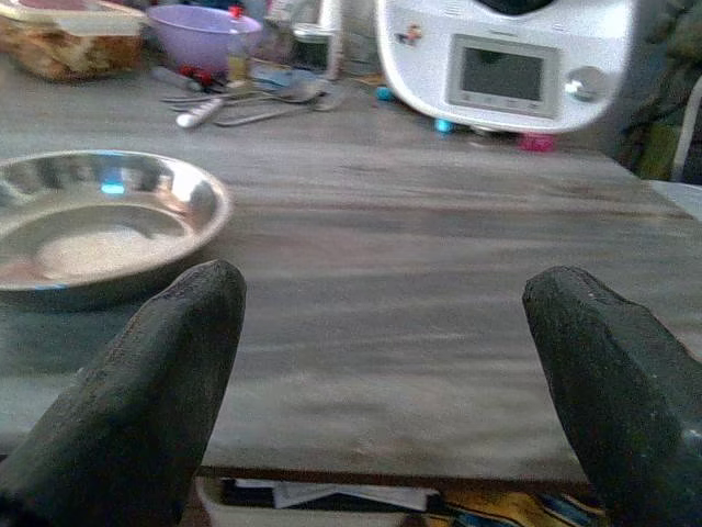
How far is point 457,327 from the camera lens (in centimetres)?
22.1

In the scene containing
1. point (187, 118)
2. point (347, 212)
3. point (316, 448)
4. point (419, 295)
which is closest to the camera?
point (316, 448)

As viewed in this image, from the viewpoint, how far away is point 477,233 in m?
0.310

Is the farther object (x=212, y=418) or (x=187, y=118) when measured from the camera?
(x=187, y=118)

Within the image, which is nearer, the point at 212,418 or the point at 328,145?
the point at 212,418

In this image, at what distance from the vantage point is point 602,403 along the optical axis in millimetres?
71

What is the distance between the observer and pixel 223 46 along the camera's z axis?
53.1cm

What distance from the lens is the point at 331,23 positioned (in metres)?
0.636

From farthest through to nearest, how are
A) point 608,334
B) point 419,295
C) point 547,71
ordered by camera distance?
point 547,71 > point 419,295 > point 608,334

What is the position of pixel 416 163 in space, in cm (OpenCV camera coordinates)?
(5.6, -8.8, 41.1)

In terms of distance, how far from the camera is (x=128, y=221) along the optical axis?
0.259 metres

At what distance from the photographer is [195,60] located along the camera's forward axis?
0.536 meters

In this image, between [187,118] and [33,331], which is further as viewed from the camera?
[187,118]

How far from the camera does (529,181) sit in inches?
16.10

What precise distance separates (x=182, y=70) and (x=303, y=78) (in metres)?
0.145

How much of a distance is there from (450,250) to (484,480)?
147 mm

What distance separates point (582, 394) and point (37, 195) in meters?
0.286

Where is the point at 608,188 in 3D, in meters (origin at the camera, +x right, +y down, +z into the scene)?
(0.239, -0.066, 0.422)

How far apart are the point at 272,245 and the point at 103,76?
0.391 m

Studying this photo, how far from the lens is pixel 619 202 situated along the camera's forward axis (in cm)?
39.6

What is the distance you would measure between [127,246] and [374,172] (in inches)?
8.12

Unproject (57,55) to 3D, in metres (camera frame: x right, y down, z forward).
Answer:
(-0.306, -0.209, 0.457)

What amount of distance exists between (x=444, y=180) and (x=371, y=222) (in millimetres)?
112
